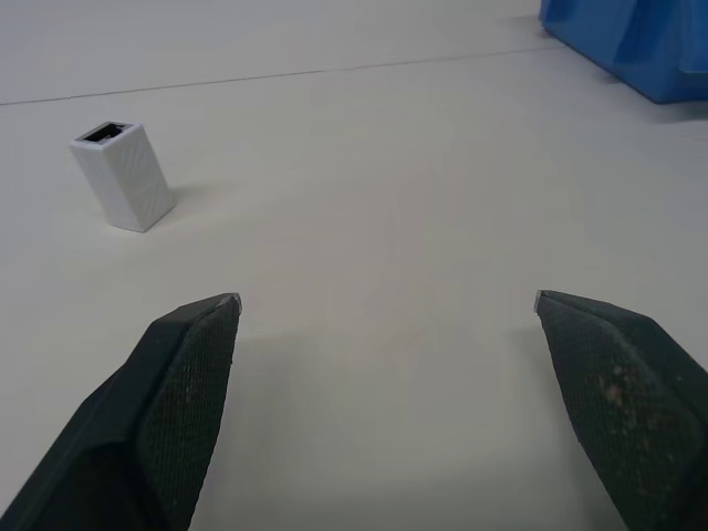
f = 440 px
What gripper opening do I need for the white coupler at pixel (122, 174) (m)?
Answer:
Roughly 0.025 m.
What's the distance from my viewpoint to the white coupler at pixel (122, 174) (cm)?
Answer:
Roughly 14.7 cm from the viewpoint.
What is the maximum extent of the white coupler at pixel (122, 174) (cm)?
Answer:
It comes to about 3.8 cm.
